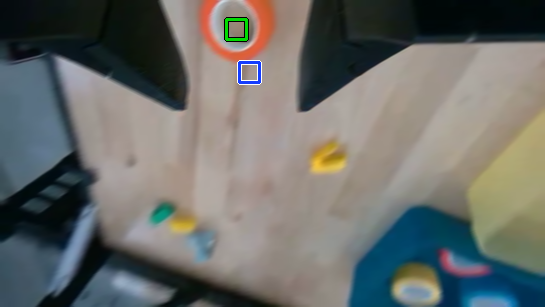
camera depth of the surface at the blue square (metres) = 0.280
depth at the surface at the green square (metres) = 0.259
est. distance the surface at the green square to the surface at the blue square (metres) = 0.043
